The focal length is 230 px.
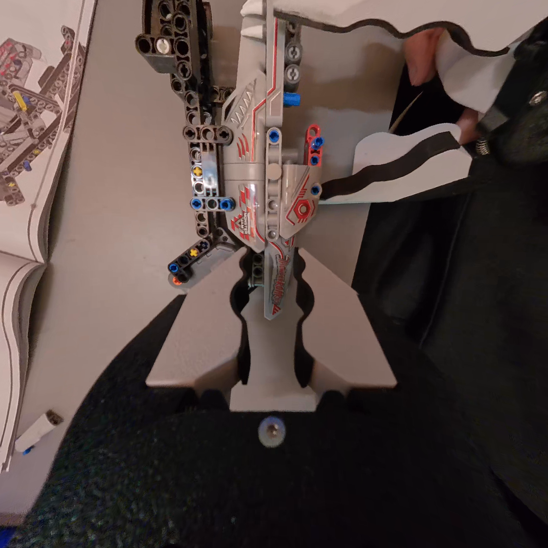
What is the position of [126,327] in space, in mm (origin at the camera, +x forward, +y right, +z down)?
(188, -120, 43)

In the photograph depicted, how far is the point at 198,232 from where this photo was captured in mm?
136

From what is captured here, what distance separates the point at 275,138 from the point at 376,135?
100 millimetres

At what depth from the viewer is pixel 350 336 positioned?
77mm

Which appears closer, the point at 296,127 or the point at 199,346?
the point at 199,346

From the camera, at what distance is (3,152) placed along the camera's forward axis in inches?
5.87

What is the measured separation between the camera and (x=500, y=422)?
16.4cm

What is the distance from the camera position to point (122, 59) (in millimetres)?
151

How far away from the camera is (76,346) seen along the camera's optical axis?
0.186 meters

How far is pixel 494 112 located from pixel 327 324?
0.143m

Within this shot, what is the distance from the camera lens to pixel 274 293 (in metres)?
0.147

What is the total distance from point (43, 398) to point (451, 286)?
34.1 cm

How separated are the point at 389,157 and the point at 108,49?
0.197 metres

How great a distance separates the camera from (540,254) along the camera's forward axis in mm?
147

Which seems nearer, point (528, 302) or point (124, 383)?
point (124, 383)

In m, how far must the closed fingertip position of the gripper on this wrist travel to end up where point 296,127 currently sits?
0.097

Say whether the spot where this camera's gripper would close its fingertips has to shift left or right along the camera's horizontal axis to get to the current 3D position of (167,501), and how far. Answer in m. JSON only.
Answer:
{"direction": "left", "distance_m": 0.019}

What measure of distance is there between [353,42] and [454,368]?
0.251 meters

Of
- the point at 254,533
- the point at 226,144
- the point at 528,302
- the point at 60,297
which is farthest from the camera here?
the point at 60,297

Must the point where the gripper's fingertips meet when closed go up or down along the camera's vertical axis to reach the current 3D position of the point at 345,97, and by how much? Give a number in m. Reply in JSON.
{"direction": "up", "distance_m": 0.116}

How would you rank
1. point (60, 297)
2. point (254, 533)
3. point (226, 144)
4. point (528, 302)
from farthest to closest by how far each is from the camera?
1. point (60, 297)
2. point (528, 302)
3. point (226, 144)
4. point (254, 533)

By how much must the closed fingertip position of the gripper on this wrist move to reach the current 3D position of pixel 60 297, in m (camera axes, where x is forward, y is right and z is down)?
(0.024, -0.165, 0.032)

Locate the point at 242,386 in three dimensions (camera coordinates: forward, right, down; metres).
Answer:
(0.211, -0.029, 0.103)

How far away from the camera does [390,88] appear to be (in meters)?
0.172

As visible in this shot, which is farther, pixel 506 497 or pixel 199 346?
pixel 506 497

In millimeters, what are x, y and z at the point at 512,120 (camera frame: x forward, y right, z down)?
(112, 117, -75)

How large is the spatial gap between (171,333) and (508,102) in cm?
18.5
